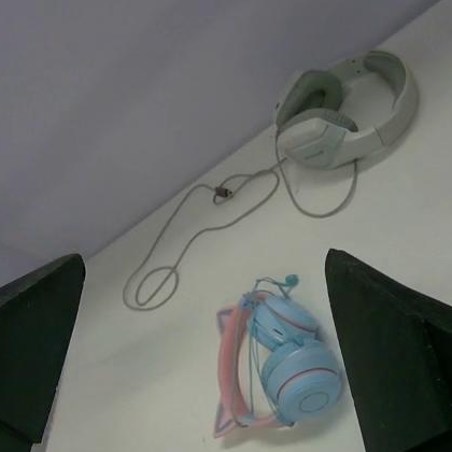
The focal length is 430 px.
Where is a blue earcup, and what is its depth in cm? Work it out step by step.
Position in the image: (300, 372)
Opposite edges: (284, 343), (319, 413)
Size in pixels = √((319 - 284)² + (413 - 343)²) = 78 px
True size ≈ 7.8 cm
Depth = focal length × true size / size in pixels = 430 × 7.8 / 78 = 43.0 cm
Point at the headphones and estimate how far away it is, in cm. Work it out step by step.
Position in the image: (318, 136)
Opposite edges: (277, 131), (416, 90)
Size in pixels = √((416 - 277)² + (131 - 90)²) = 145 px
True size ≈ 19.5 cm
Depth = focal length × true size / size in pixels = 430 × 19.5 / 145 = 57.8 cm
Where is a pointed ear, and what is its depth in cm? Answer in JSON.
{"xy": [224, 423], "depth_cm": 52.5}
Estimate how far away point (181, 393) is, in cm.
63.5
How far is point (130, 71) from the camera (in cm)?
72.9
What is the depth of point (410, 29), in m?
0.660
